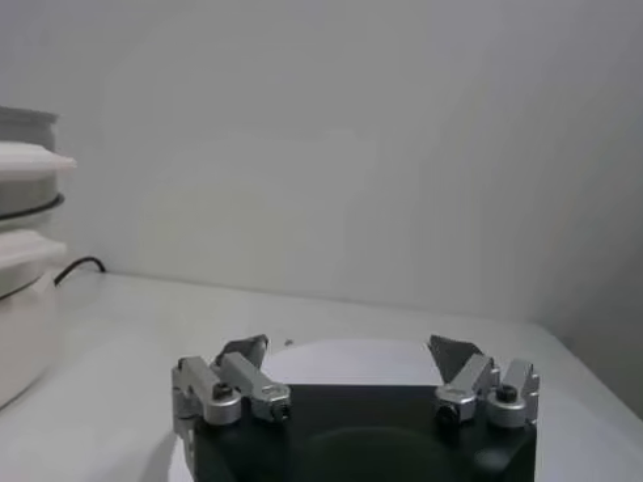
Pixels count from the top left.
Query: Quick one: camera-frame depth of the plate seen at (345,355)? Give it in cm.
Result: 40.5 cm.
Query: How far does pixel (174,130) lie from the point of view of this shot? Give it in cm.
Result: 61.5 cm.
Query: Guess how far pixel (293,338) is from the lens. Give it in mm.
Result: 490 mm.
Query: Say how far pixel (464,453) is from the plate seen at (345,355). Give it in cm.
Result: 28.0 cm.
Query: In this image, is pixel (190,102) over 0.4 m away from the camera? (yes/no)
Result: Yes.
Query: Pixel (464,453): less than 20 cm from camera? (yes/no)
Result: Yes.
